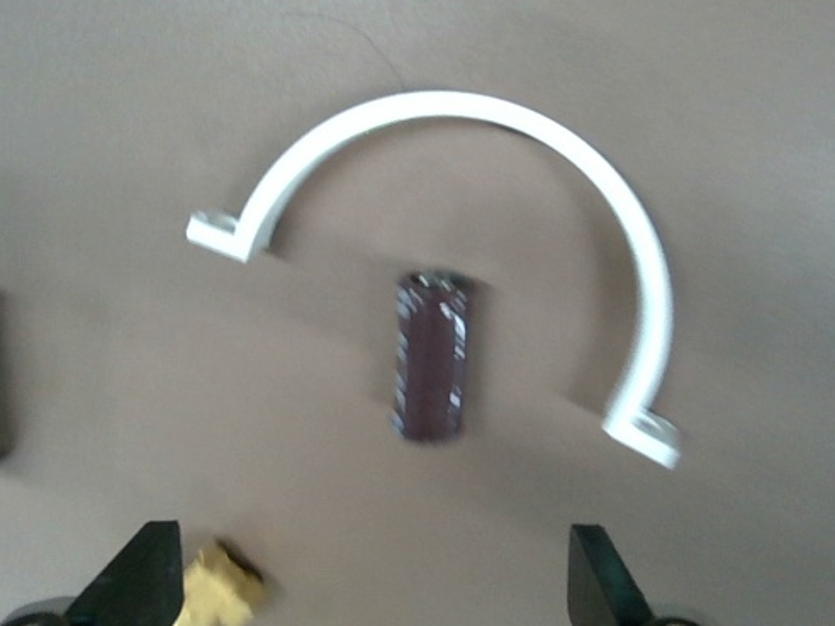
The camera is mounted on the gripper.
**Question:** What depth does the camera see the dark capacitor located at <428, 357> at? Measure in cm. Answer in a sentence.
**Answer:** The camera is separated from the dark capacitor located at <428, 357> by 24.2 cm.

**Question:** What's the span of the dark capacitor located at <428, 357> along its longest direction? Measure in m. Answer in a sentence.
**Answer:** Based on the photo, the length of the dark capacitor located at <428, 357> is estimated at 0.066 m.

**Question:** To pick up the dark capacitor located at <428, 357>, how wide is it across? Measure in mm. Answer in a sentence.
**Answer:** Width-wise, the dark capacitor located at <428, 357> comes in at 26 mm.

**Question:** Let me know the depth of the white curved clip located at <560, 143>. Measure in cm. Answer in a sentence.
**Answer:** The camera sees the white curved clip located at <560, 143> at a depth of 21.7 cm.

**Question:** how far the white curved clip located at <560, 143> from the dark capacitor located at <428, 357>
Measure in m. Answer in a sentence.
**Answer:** Measured point to point, the white curved clip located at <560, 143> and the dark capacitor located at <428, 357> are 0.088 m apart.

